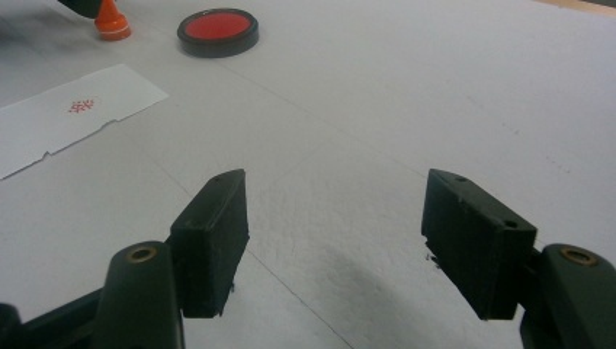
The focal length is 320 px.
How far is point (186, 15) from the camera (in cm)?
31.6
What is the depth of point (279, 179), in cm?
17.0
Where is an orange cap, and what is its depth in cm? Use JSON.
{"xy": [112, 23], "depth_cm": 27.3}
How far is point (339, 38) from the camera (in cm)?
27.6
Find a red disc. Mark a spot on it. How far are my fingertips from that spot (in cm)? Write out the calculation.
Where the fingertips would meet: pixel (332, 192), depth ≈ 11.2 cm
Red disc: pixel (214, 25), depth ≈ 27.3 cm
Ahead = object depth - fingertip depth = 27.3 - 11.2 = 16.1 cm
Right of the fingertips ≈ -9.0 cm
Down from the fingertips ≈ -13.5 cm
Distance = sqrt(ahead^2 + right^2 + down^2) = sqrt(16.1^2 + (-9.0)^2 + (-13.5)^2) = 22.9 cm
